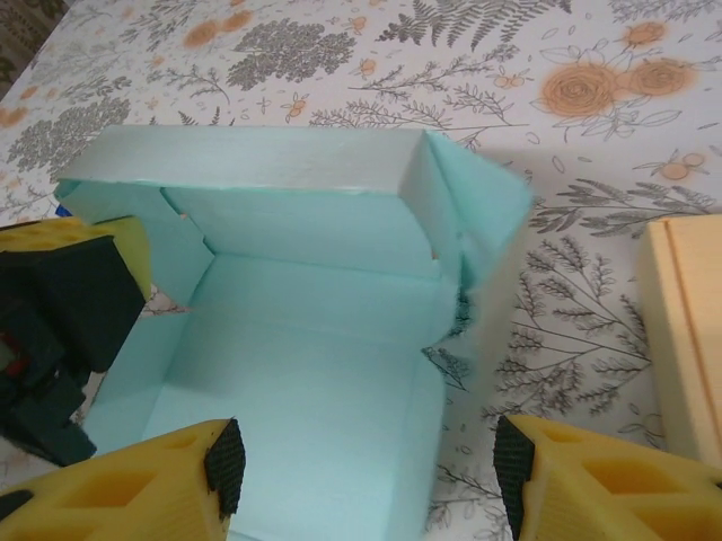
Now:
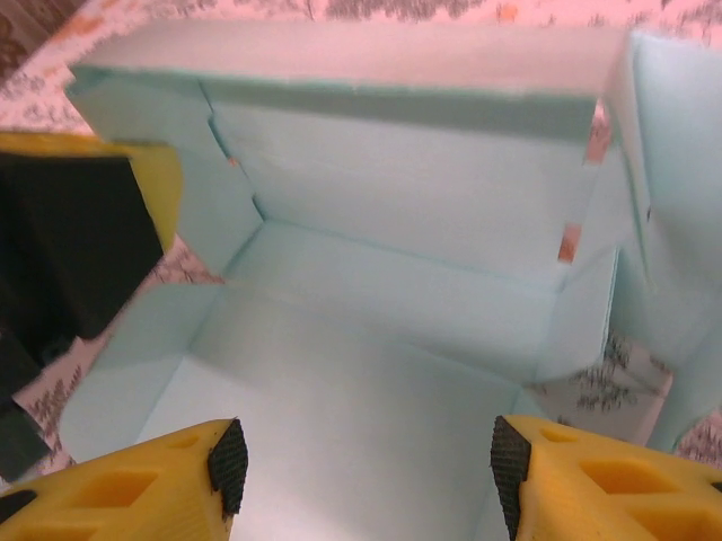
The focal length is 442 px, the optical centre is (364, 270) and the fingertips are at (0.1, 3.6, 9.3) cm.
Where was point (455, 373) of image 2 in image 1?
[375, 350]
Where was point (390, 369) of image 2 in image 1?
[329, 354]
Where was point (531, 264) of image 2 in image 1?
[415, 263]
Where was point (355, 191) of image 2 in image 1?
[277, 226]
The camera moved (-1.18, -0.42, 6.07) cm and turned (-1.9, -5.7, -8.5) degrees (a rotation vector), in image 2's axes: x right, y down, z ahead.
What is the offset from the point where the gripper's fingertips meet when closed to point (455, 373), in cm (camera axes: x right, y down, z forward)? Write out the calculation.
In image 1: (375, 350)
Lens distortion: small
Corrected for the turn = (375, 350) rotated by (1.9, 5.7, 8.5) degrees = (408, 339)
Disparity in x = 408 - 455 = -47 px
Pixels from centre = 408 - 364 = 44 px
Depth = (focal length * move right - pixels from centre * move ahead) / disparity = (442 * (-1.18) - 44 * 6.07) / (-47) = (-521.56 - 267.08) / (-47) = -788.64 / (-47) = 16.8 cm
Right of the camera = (x - centre x) * depth / focal length = (455 - 364) * 16.8 / 442 = 3.5 cm
Down from the camera = (y - centre y) * depth / focal length = (373 - 270) * 16.8 / 442 = 3.9 cm
From the fingertips = (right, down, depth) - fingertips = (3.5, 3.9, 16.8) - (0.1, 3.6, 9.3) = (3.4, 0.3, 7.5) cm
Between the fingers? no
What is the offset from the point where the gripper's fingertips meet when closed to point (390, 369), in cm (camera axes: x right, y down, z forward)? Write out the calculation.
In image 1: (329, 354)
Lens distortion: small
Corrected for the turn = (329, 354) rotated by (1.9, 5.7, 8.5) degrees = (362, 336)
Disparity in y = 336 - 369 = -33 px
Pixels from centre = 336 - 270 = 66 px
Depth = (focal length * move down - pixels from centre * move ahead) / disparity = (442 * (-0.42) - 66 * 6.07) / (-33) = (-185.64 - 400.62) / (-33) = -586.26 / (-33) = 17.8 cm
Right of the camera = (x - centre x) * depth / focal length = (390 - 364) * 17.8 / 442 = 1.0 cm
Down from the camera = (y - centre y) * depth / focal length = (369 - 270) * 17.8 / 442 = 4.0 cm
From the fingertips = (right, down, depth) - fingertips = (1.0, 4.0, 17.8) - (0.1, 3.6, 9.3) = (0.9, 0.4, 8.5) cm
Between the fingers? no
